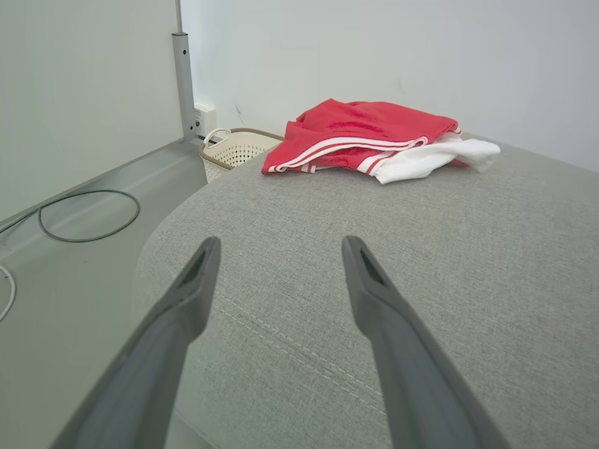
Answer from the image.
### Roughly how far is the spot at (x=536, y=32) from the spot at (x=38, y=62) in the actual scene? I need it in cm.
Roughly 89.4 cm.

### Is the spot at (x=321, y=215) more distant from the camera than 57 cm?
No.

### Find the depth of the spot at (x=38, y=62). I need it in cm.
Approximately 52.4 cm.

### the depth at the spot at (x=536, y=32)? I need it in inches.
20.1 in or so.

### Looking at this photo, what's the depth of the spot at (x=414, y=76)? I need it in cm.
It's about 62.8 cm away.

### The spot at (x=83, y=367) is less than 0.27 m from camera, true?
No.

